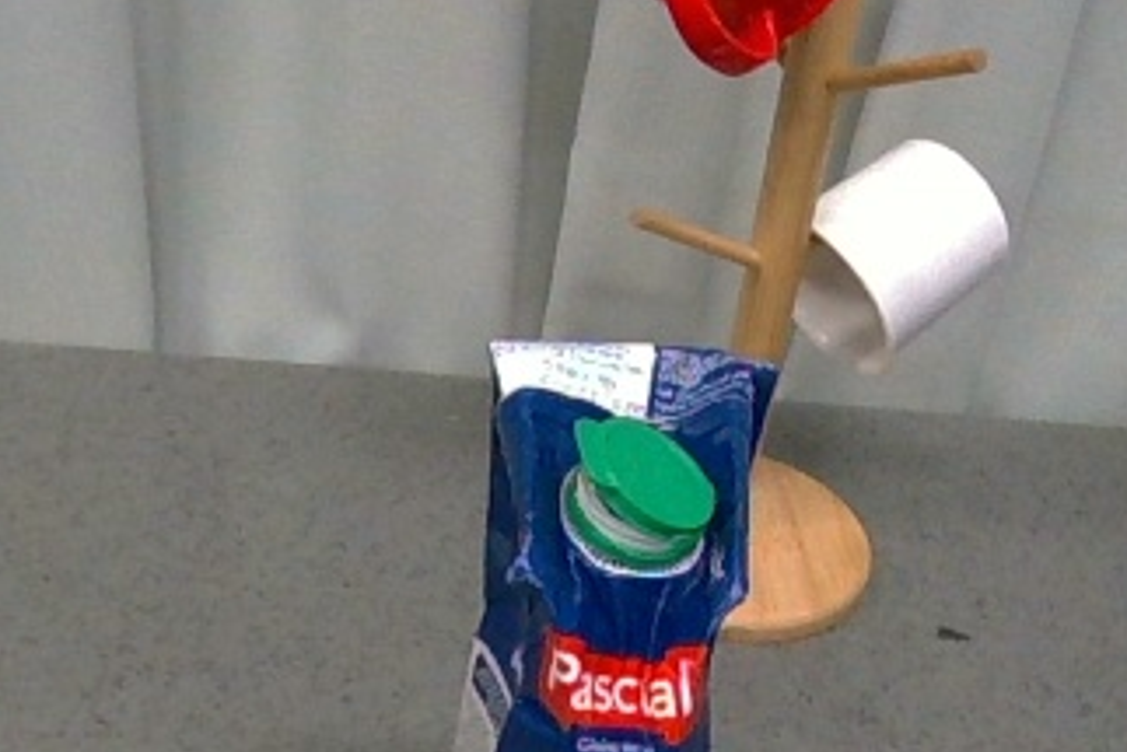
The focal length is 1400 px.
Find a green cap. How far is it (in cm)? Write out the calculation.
Location: (638, 501)
Endpoints: (572, 485), (715, 500)
Apparent size = √((715 − 572)² + (500 − 485)²) = 144 px
Actual size ≈ 3.0 cm
Depth = focal length × actual size ÷ apparent size = 1400 × 3.0 ÷ 144 = 29.2 cm
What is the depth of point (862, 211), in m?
0.522
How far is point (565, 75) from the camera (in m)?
0.647
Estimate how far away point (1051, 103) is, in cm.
62.5
